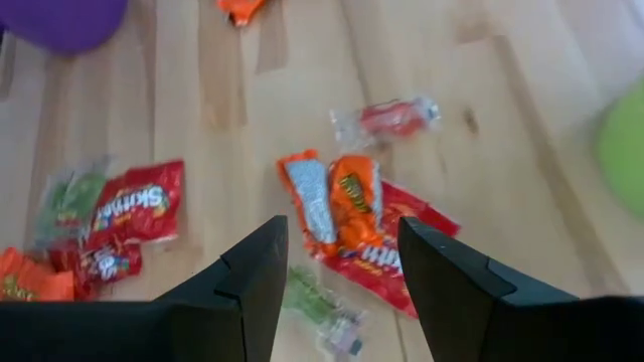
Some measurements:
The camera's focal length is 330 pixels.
Question: Suppose two copies of the red candy seen at <139, 200> slid sideways at the same speed in opposite directions. Which way, left or right, is the one that exits the photo first going?
Answer: Left.

Question: Reading this image like a line of English text, which would you reach first, the glossy red packet seen at <369, 267> or the red candy seen at <139, 200>?
Answer: The red candy.

Question: With image rows numbered from the top starting at zero, is the row number of the red candy seen at <139, 200> smaller than that of the glossy red packet seen at <369, 267>?
Answer: Yes.

